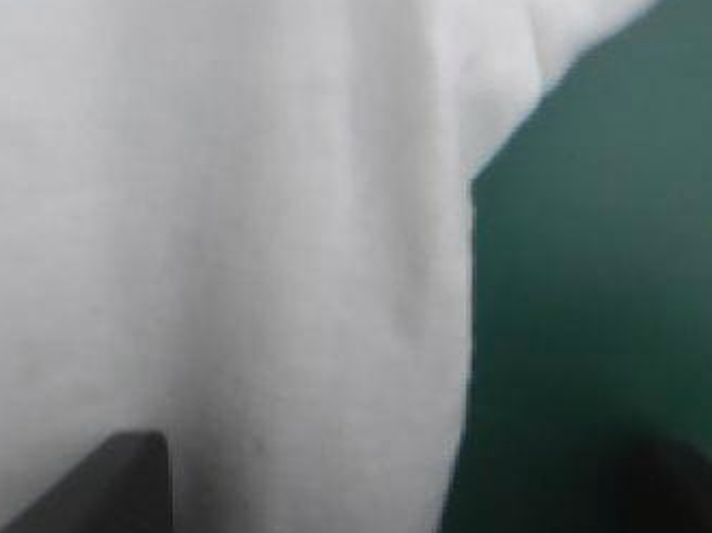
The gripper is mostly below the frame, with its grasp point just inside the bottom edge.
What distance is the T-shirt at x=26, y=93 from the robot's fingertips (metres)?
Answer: Distance is 0.063 meters.
